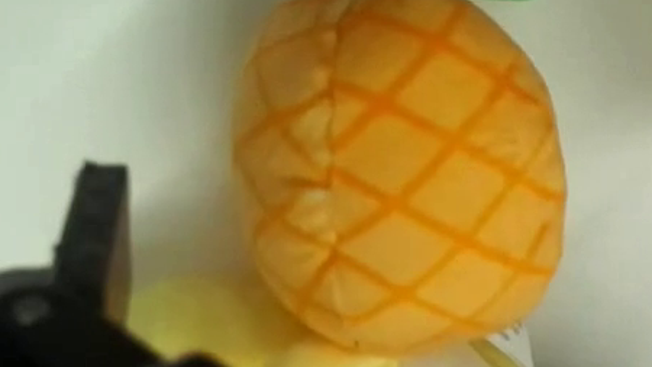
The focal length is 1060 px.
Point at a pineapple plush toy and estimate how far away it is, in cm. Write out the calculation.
Pixel: (397, 154)
Endpoints: (242, 78), (512, 42)
Size in pixels = √((512 - 242)² + (78 - 42)²) = 272 px
True size ≈ 6.6 cm
Depth = focal length × true size / size in pixels = 1060 × 6.6 / 272 = 25.7 cm
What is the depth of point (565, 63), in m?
0.330
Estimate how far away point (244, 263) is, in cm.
33.7
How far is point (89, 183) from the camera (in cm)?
14.6
